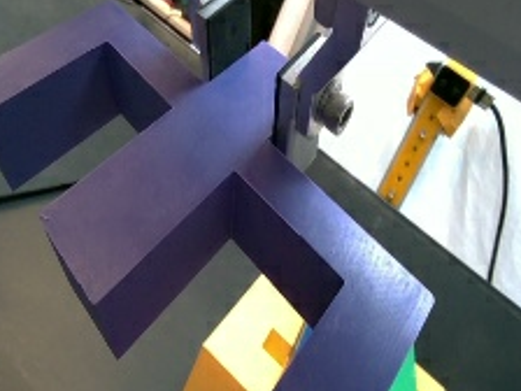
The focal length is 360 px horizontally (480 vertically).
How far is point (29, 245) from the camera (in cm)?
34.0
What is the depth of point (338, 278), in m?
0.139
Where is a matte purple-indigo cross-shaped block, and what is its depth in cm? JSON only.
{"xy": [205, 171], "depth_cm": 15.7}
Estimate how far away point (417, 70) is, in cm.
57.4
